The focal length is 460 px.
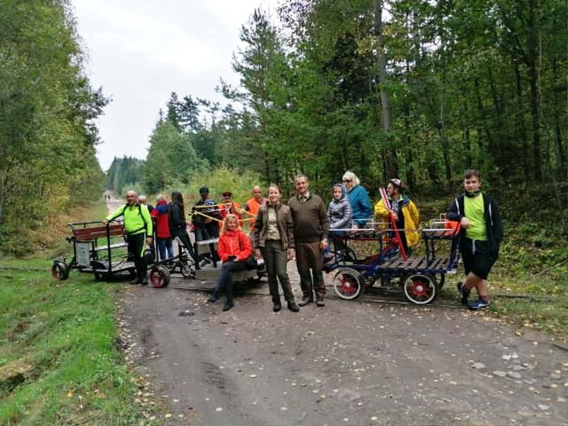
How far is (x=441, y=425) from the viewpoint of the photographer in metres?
3.93

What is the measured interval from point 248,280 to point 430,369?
16.8ft

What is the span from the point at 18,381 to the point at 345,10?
12982mm

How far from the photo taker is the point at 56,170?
19.2 metres

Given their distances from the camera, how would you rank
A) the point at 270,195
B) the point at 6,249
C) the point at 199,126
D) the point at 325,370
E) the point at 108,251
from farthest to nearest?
the point at 199,126
the point at 6,249
the point at 108,251
the point at 270,195
the point at 325,370

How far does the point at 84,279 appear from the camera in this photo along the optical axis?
1107 cm

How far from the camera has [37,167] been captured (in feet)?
62.8

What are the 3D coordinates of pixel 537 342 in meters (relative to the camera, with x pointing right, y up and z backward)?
(3.22, -1.64, -5.79)

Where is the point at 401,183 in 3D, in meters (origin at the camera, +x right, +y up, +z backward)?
(2.05, 0.52, -7.98)

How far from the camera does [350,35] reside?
1678 centimetres

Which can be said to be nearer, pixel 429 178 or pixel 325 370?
pixel 325 370

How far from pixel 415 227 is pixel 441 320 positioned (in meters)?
1.93

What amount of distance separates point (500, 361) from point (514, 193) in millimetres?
9590

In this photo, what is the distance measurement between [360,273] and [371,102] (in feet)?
38.5

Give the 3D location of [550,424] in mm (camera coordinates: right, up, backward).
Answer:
(2315, -1838, -3961)

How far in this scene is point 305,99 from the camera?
15969mm

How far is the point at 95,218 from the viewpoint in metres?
32.8

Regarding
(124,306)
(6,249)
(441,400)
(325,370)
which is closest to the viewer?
(441,400)

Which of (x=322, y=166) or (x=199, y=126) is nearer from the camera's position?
(x=322, y=166)

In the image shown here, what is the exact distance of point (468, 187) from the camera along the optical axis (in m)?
6.66

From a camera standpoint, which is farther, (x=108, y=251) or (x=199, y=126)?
(x=199, y=126)

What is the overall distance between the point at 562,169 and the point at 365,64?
7.99 metres

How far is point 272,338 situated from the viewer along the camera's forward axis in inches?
246
